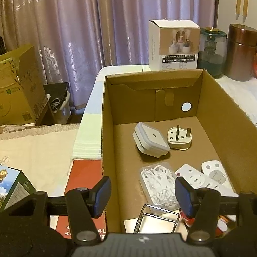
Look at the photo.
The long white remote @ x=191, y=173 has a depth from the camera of 0.317 metres.
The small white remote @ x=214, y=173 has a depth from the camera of 0.312 metres.
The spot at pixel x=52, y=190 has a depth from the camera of 0.638 metres.
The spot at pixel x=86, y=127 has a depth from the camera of 0.460 metres.
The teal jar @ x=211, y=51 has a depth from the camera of 0.547 metres.
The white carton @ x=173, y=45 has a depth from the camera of 0.524 metres.
